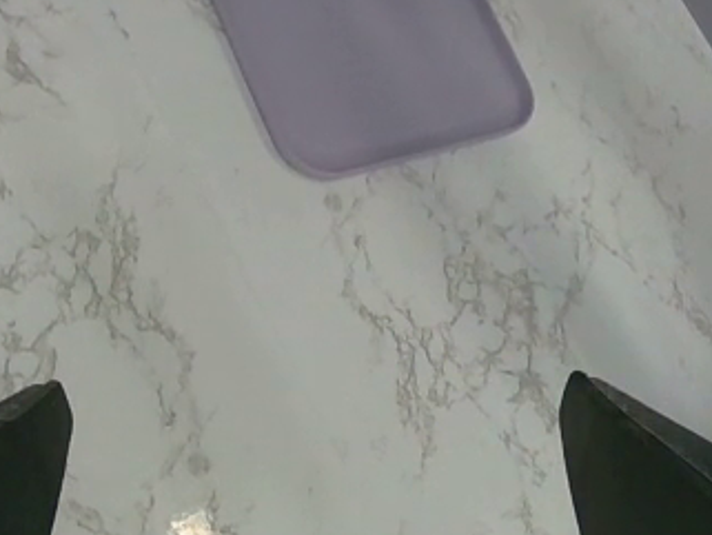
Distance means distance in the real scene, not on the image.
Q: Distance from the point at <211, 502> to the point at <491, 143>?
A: 0.335 meters
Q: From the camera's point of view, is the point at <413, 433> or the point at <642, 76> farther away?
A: the point at <642, 76>
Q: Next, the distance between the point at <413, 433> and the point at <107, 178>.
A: 0.243 meters
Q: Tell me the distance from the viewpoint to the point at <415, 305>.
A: 0.574 meters
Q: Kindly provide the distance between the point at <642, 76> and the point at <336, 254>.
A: 0.349 meters
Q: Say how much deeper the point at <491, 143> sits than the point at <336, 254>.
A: 0.088 meters
